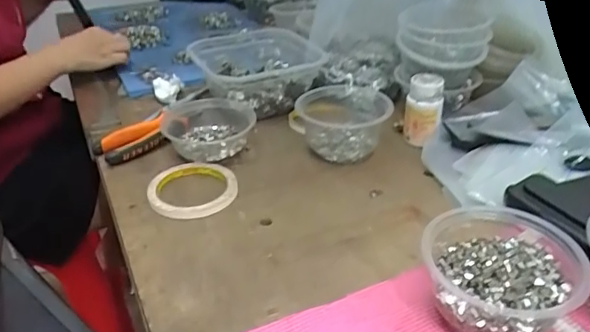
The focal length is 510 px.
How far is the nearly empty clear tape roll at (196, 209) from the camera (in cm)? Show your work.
Endpoints: (146, 191), (238, 191)
Real size: about 10.3 cm
Size in pixels = 238 - 146 = 92 px
Depth = focal length * real size / size in pixels = 510 * 10.3 / 92 = 57.1 cm
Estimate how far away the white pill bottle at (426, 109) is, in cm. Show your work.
Endpoints: (428, 72), (419, 147)
Real size: about 9.3 cm
Size in pixels = sqrt((428 - 419)^2 + (147 - 72)^2) = 76 px
Depth = focal length * real size / size in pixels = 510 * 9.3 / 76 = 62.4 cm
